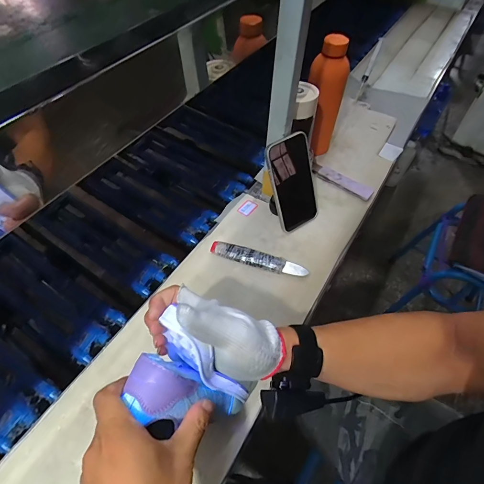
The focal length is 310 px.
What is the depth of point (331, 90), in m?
0.590
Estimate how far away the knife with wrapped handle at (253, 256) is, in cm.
53.1
